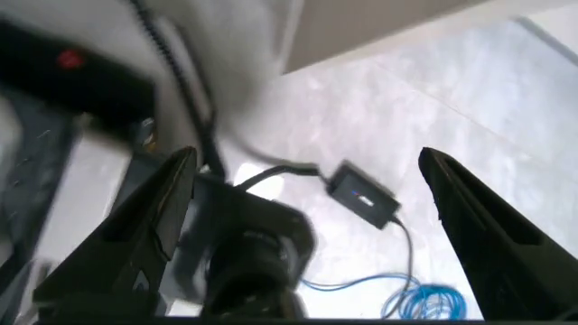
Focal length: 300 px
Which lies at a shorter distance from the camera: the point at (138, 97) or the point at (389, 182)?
The nearer one is the point at (138, 97).
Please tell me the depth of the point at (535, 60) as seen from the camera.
The point at (535, 60) sits about 843 mm away.
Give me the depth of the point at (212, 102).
Roughly 716 mm from the viewpoint.
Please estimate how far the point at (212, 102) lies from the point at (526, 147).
946 mm
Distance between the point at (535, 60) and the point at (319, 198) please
Looks like 742 mm.
